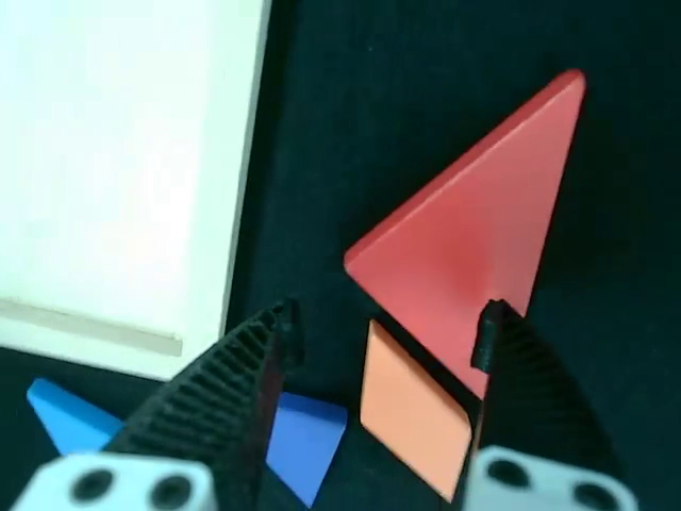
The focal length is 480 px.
At what distance from the camera does the red triangle near x=479, y=257 appear, in cm?
Around 12.1 centimeters.

If you stretched a string from pixel x=488, y=340 straight to the red triangle near x=479, y=257, how long would it be, in cm?
Around 2.2 centimeters.

I'd like to know the distance between pixel x=88, y=319 and pixel x=60, y=155. Use cm.
Around 5.0 centimeters.

